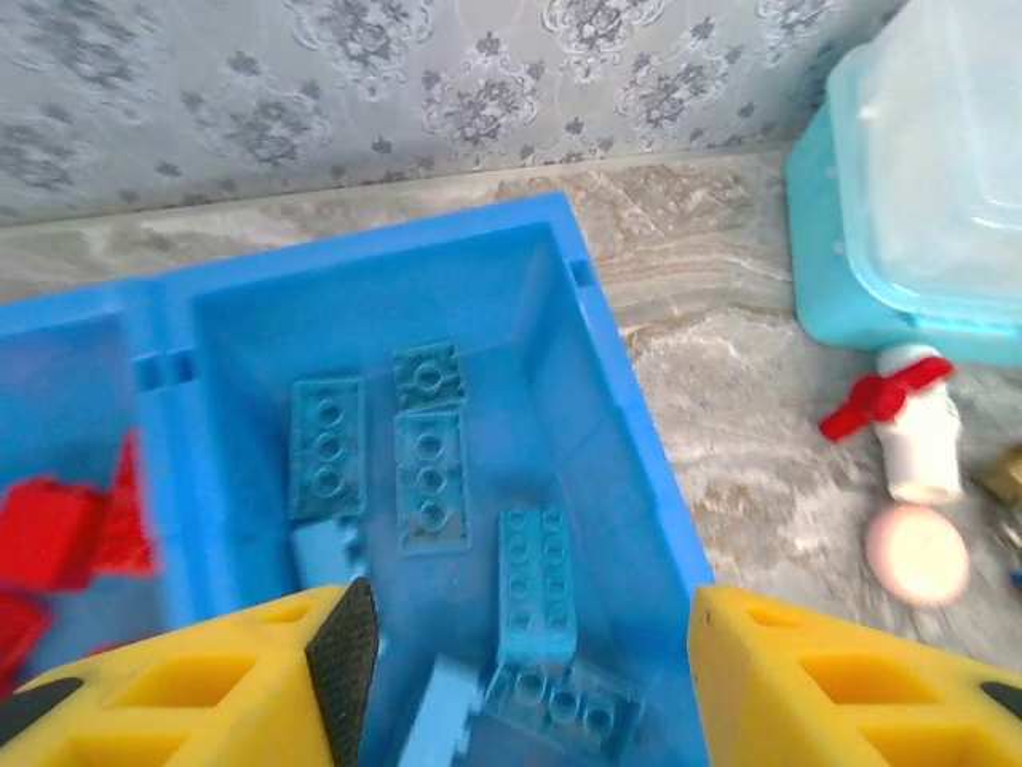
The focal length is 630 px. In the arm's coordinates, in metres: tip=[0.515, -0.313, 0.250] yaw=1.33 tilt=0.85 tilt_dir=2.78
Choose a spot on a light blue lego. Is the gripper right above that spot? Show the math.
Light blue lego: at (537, 582)
Spot straight below the gripper: (467, 635)
Error right in the picture ≈ 0.028 m
Error up in the picture ≈ 0.021 m
Picture right, in the arm's axes = (cos(yaw), sin(yaw)) = (cos(1.33), sin(1.33)) = (0.238, 0.971)
Picture up, in the arm's axes = (-sin(yaw), cos(yaw)) = (-0.971, 0.238)
Move = error right × picture right + error up × picture up = 0.028 × (0.238, 0.971) + 0.021 × (-0.971, 0.238) = (-0.014, 0.032) m
Target = tip + move = (0.515, -0.313) + (-0.014, 0.032) = (0.501, -0.281) m
Length of the move = √((-0.014)² + 0.032²) = 0.035 m
Lined up (within 0.02 m)? 0.035 ≥ 0.02, so no
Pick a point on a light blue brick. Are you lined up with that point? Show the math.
Light blue brick: at (452, 699)
Spot straight below the gripper: (467, 635)
Error right in the picture ≈ -0.006 m
Error up in the picture ≈ -0.024 m
Picture right, in the arm's axes = (cos(yaw), sin(yaw)) = (cos(1.33), sin(1.33)) = (0.238, 0.971)
Picture up, in the arm's axes = (-sin(yaw), cos(yaw)) = (-0.971, 0.238)
Move = error right × picture right + error up × picture up = -0.006 × (0.238, 0.971) + (-0.024) × (-0.971, 0.238) = (0.022, -0.012) m
Target = tip + move = (0.515, -0.313) + (0.022, -0.012) = (0.537, -0.325) m
Length of the move = √(0.022² + (-0.012)²) = 0.025 m
Lined up (within 0.02 m)? 0.025 ≥ 0.02, so no
